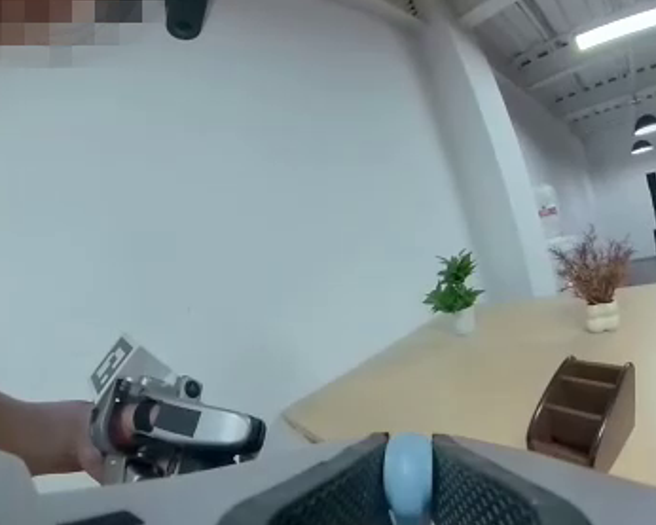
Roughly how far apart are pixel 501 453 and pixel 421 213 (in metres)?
1.331

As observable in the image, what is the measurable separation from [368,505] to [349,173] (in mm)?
1195

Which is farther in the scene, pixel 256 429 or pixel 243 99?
pixel 243 99

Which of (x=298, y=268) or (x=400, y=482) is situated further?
(x=298, y=268)

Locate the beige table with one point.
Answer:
(509, 366)

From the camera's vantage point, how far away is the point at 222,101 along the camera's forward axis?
3.388ft

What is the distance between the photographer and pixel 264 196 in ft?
3.368

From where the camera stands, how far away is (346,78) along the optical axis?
1.286m

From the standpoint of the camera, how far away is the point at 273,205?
3.390 ft

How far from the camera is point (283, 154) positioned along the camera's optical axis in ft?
3.554

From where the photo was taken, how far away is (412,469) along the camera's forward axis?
8.3 cm

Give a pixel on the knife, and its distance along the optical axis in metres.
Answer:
(406, 495), 0.080 metres

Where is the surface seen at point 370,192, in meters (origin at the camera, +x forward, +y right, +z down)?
(1.209, 0.172, -0.300)

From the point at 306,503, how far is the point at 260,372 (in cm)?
91.3

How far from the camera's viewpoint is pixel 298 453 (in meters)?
0.086

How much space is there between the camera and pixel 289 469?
76mm

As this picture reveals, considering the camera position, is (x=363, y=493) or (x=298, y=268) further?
(x=298, y=268)

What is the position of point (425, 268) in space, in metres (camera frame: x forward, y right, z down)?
(1.252, 0.438, 0.022)

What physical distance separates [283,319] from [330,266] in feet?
0.840
